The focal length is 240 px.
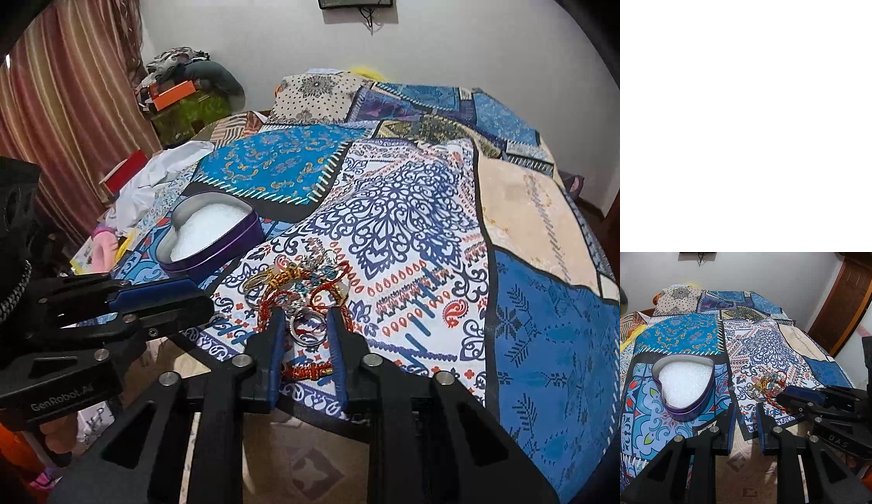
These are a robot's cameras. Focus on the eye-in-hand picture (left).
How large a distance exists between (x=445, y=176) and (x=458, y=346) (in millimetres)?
145

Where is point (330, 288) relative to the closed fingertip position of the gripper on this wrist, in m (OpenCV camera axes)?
(0.015, -0.018, 0.005)

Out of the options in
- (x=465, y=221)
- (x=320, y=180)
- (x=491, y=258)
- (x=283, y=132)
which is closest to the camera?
(x=491, y=258)

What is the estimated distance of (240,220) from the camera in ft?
0.698

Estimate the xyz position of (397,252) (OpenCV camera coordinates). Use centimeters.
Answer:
(5.7, -0.2, 13.5)

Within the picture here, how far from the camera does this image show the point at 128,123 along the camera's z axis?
1200 millimetres

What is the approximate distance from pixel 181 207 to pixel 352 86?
55.6 centimetres

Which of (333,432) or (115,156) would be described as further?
(115,156)

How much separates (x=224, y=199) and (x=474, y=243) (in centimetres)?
22.5

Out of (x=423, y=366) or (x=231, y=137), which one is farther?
(x=231, y=137)

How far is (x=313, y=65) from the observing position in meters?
1.121

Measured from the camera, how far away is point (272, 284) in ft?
0.473

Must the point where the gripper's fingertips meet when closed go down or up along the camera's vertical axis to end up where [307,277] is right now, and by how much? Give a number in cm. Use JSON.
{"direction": "up", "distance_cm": 2.4}

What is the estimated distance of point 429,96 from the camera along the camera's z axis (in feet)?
1.724

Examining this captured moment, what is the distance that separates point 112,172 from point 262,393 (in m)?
1.307

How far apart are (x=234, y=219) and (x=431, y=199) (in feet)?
0.562

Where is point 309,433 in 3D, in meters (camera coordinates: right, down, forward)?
(0.003, 0.067, 0.073)

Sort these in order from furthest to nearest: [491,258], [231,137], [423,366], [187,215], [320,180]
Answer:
[231,137] → [320,180] → [187,215] → [491,258] → [423,366]

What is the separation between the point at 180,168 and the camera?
2.320 ft

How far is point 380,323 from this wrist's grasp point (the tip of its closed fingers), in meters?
0.042

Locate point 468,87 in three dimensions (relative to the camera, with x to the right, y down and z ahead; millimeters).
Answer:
(930, -945, 833)

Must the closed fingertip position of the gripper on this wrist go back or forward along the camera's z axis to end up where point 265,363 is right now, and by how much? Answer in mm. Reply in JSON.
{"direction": "back", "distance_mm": 52}

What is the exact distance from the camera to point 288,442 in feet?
0.232

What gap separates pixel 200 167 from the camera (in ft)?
1.097

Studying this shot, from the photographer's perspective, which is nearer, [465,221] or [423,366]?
[423,366]

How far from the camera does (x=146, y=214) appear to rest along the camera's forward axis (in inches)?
13.97

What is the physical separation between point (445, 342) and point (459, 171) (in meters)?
0.164
